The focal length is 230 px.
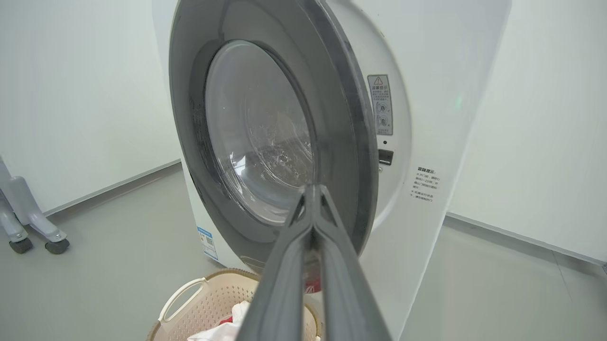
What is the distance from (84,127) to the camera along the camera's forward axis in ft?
2.652

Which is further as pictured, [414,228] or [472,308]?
[472,308]

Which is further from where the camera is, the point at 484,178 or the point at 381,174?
the point at 484,178

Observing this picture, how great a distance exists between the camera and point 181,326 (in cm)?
44.5

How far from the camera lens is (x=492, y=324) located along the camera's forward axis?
55.4 cm

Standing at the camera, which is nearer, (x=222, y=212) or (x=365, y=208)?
(x=365, y=208)

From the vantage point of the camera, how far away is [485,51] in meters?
0.214

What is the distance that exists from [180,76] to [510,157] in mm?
869

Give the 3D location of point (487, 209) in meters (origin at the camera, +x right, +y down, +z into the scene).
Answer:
(0.612, 0.130, 0.747)

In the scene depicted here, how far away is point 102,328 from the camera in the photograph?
1.713 ft

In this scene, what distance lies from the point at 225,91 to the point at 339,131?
0.294 metres

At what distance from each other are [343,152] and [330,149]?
1.8 centimetres

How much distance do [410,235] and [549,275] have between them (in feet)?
2.465

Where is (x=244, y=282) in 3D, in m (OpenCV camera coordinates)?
(-0.124, 0.250, 0.511)

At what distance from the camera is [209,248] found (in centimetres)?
66.6

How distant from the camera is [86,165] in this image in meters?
0.843

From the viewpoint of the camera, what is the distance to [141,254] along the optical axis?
734 mm

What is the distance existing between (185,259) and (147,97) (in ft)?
2.269

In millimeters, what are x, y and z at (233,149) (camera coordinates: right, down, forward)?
(-140, -42, 481)

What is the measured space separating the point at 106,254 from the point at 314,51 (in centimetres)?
90.3

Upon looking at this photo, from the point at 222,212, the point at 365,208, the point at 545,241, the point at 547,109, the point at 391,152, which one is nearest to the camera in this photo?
the point at 365,208

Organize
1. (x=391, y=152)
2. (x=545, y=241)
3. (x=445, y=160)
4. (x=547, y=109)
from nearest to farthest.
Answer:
1. (x=445, y=160)
2. (x=391, y=152)
3. (x=547, y=109)
4. (x=545, y=241)

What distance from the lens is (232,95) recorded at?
0.424 m
